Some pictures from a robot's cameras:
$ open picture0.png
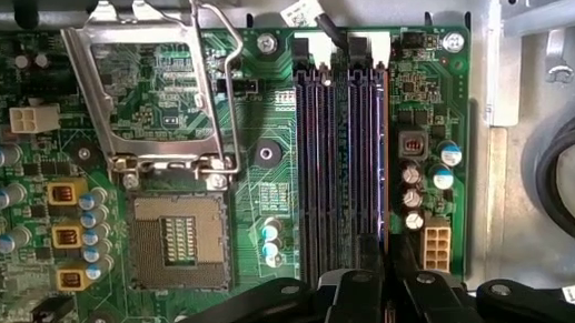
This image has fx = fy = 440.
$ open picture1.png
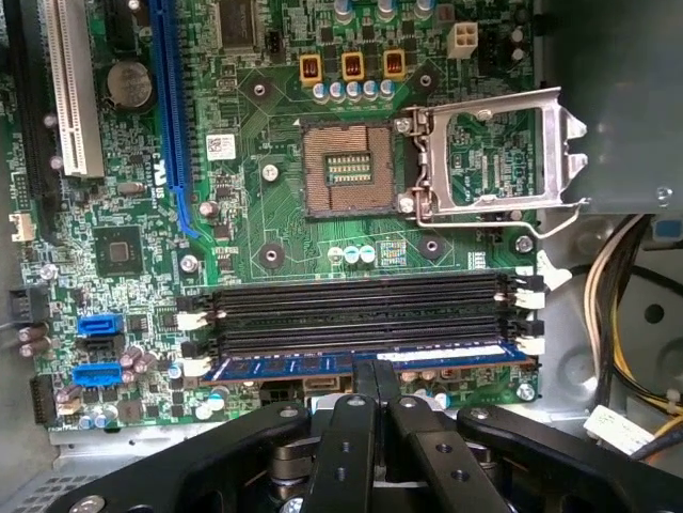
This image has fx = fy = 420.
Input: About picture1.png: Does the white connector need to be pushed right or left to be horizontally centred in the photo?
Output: left
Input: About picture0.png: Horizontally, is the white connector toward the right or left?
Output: left
